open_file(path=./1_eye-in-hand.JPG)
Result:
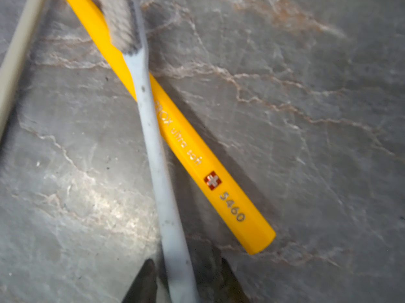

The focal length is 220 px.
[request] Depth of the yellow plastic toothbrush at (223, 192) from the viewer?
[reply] 0.086 m.
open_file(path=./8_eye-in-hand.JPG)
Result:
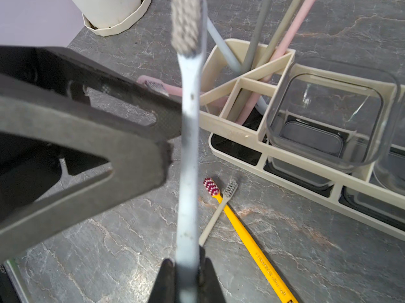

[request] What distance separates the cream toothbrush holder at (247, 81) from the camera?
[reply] 0.194 m.
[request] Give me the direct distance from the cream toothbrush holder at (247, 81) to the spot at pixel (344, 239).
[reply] 0.182 m.
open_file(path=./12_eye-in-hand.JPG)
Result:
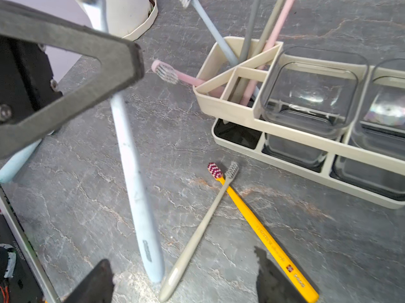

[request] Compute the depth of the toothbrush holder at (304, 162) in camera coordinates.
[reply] 0.278 m.
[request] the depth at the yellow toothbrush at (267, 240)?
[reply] 0.259 m.
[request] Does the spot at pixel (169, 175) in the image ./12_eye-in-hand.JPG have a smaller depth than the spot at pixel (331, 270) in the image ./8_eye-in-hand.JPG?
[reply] No.
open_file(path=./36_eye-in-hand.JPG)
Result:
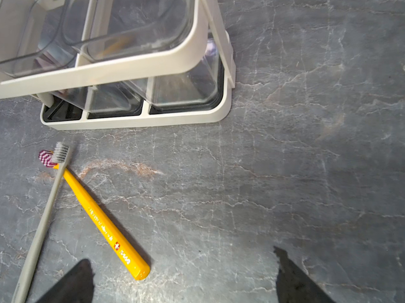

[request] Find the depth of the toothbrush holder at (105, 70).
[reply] 0.128 m.
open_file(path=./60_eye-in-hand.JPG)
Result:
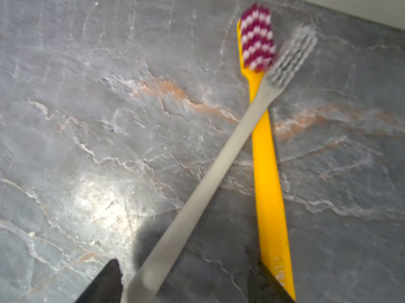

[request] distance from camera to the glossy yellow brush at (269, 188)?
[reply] 0.097 m.
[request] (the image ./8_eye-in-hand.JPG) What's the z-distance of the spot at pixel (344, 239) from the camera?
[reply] 0.239 m.
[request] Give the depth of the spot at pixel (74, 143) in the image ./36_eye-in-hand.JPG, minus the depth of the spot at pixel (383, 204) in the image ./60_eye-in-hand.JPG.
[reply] 0.147 m.
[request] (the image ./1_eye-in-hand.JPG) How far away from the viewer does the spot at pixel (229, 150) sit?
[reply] 0.096 m.
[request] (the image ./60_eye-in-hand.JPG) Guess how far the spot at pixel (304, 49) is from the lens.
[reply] 0.100 m.
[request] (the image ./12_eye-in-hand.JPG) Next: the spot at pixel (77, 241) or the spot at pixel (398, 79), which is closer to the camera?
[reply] The spot at pixel (398, 79).
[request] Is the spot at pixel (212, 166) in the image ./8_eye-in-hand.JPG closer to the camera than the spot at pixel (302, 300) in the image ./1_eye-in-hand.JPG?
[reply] No.
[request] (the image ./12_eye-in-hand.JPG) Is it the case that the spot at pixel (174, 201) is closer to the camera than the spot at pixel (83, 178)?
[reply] Yes.
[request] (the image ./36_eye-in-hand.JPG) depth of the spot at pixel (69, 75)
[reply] 0.135 m.
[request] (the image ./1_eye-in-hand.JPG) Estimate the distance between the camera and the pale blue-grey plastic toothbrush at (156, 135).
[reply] 0.084 m.
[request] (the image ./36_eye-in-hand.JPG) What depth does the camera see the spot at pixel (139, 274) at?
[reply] 0.180 m.
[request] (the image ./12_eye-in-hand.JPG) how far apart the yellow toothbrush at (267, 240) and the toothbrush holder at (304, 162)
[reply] 0.098 m.
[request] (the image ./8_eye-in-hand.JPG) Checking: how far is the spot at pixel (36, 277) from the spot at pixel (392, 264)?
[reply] 0.429 m.
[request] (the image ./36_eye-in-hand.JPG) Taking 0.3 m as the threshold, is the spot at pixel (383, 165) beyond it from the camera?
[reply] No.
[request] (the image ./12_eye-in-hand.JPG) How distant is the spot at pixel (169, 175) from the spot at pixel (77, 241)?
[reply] 0.175 m.
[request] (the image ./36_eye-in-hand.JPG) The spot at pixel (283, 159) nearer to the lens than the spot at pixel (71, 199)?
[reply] Yes.
